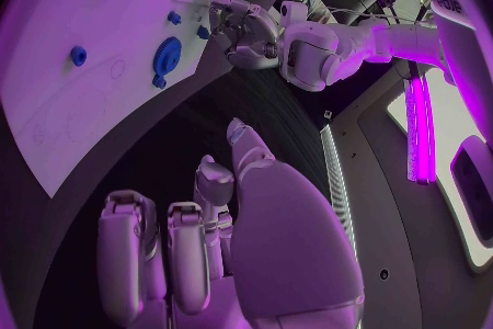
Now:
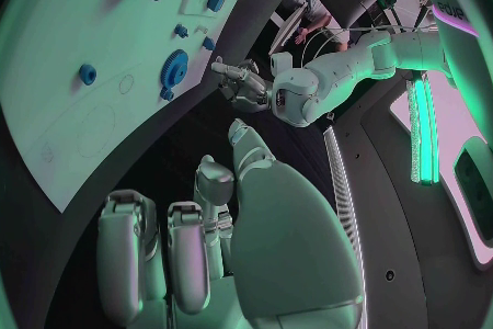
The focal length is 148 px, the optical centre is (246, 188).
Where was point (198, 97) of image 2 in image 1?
[193, 88]
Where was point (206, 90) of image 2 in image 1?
[201, 81]
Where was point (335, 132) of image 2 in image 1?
[332, 130]
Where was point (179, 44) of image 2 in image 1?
[172, 31]
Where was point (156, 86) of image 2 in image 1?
[148, 72]
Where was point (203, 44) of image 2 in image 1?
[197, 33]
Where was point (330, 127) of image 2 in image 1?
[327, 126]
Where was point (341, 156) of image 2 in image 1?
[337, 155]
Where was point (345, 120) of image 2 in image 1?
[342, 119]
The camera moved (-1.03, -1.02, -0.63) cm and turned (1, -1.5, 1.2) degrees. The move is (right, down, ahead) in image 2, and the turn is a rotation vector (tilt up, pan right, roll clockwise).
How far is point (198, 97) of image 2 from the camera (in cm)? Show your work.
Same point in image 1: (193, 88)
Lens distortion: too large to triangulate
Estimated depth ≈ 46.9 cm
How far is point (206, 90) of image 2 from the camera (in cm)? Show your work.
Same point in image 1: (201, 81)
Lens distortion: too large to triangulate
Estimated depth ≈ 49.7 cm
